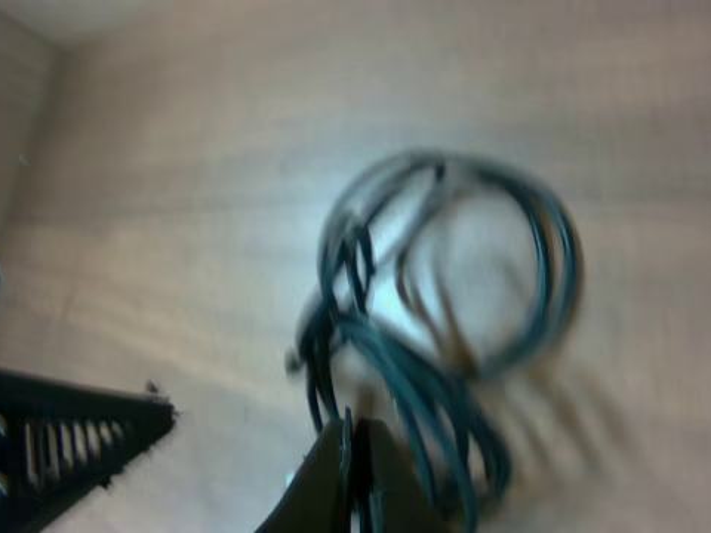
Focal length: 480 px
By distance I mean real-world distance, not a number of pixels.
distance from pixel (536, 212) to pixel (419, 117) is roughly 10.4 centimeters
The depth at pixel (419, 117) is 31.1 centimeters.
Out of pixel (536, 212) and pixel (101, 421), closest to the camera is pixel (101, 421).
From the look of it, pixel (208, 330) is 38.3 centimeters from the camera.
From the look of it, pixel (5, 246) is 67.0 centimeters from the camera.
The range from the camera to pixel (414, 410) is 24.9 centimeters.
